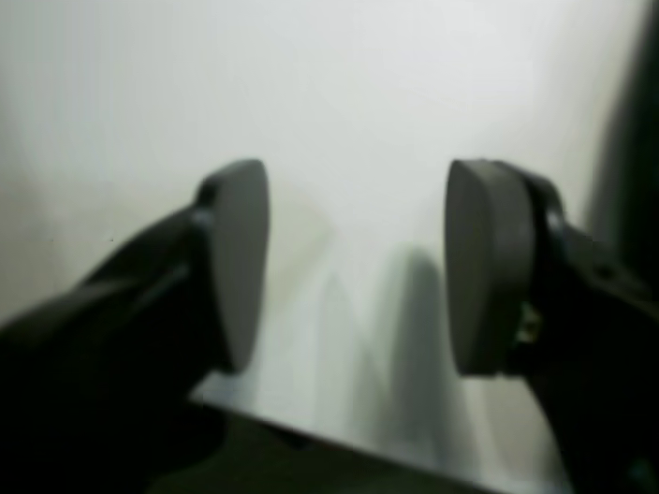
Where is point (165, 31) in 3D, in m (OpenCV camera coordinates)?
(-0.048, -0.064, 0.151)

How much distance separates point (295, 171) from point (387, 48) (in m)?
0.04

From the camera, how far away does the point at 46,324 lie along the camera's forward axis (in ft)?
0.22

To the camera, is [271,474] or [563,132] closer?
[563,132]

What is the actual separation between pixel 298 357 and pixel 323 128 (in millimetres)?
64

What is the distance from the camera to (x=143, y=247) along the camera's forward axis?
86mm

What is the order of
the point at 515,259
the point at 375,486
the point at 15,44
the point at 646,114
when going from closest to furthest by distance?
the point at 515,259 < the point at 646,114 < the point at 15,44 < the point at 375,486

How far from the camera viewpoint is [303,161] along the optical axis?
14.3 cm

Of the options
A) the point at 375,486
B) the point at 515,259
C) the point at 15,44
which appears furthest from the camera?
the point at 375,486

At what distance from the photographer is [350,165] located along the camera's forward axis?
14.0 centimetres

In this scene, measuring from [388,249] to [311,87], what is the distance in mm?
51

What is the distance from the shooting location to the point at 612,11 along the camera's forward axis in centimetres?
12.7

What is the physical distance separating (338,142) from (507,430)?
9.0 cm

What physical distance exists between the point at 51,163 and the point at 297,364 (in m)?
0.10

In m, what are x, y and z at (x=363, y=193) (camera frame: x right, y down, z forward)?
(0.010, -0.015, 0.140)

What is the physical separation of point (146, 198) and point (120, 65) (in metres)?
0.04

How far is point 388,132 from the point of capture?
0.454 ft

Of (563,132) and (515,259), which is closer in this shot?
(515,259)

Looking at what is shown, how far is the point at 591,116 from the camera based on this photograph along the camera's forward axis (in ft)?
0.42

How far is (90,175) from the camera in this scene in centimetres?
15.5

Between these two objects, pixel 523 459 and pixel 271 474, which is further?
pixel 271 474

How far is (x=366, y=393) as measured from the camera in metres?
0.14

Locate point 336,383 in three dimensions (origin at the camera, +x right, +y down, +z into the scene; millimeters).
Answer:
(2, 37, 142)
